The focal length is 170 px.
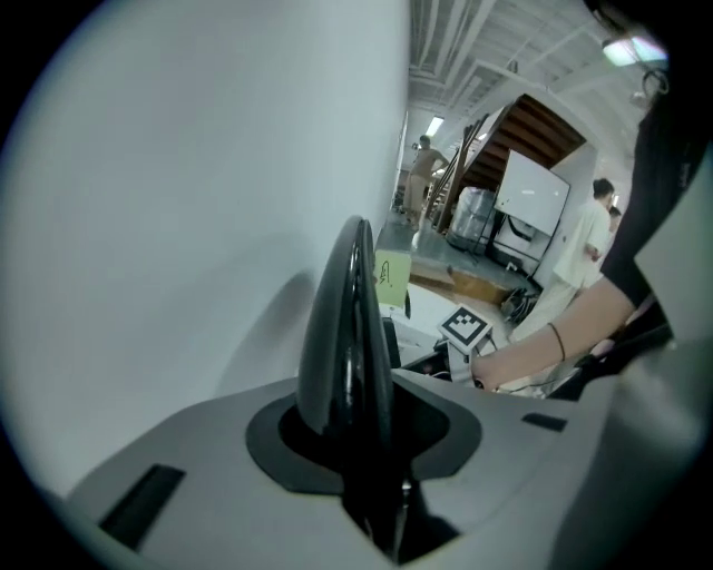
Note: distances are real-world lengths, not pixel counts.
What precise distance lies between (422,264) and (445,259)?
36.8 centimetres

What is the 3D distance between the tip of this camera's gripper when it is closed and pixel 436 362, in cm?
18.1

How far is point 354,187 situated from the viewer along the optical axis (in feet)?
1.72

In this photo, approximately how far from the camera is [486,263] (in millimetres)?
2289

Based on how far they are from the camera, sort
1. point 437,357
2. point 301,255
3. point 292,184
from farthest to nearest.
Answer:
point 301,255 → point 437,357 → point 292,184

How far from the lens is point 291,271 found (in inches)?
10.89

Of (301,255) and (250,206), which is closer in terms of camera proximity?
(250,206)

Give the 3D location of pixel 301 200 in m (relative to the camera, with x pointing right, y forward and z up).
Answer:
(-0.091, 0.244, 0.137)

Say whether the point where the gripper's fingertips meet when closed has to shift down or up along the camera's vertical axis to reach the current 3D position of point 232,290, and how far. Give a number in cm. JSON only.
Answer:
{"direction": "up", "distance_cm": 5.0}

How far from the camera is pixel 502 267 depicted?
89.46 inches

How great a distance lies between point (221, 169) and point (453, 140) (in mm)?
5307

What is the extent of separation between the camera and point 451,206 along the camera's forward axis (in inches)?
120.60

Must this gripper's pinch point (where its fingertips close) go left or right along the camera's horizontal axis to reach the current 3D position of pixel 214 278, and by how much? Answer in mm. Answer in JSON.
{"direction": "left", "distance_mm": 144}

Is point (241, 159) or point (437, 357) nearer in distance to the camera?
point (241, 159)

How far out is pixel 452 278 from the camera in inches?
74.71

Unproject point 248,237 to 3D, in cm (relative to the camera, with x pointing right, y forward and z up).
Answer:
(-12.0, 16.2, 5.4)

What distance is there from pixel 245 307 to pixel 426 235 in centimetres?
328.2

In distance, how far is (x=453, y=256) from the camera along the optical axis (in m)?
2.24

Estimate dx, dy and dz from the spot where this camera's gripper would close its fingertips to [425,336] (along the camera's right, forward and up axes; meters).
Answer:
(0.286, 0.590, -0.169)

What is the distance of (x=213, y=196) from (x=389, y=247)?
2.08m

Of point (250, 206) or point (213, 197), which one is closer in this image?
point (213, 197)

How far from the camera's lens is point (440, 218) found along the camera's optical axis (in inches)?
131.23

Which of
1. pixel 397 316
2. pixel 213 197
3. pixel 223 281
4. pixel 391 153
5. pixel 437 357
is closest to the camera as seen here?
pixel 213 197

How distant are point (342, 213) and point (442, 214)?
3.57 metres

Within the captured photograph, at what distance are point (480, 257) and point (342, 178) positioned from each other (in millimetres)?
2935

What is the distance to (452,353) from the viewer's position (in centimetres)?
21.3

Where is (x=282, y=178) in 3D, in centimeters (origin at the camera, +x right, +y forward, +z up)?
(-9.8, 18.3, 13.9)
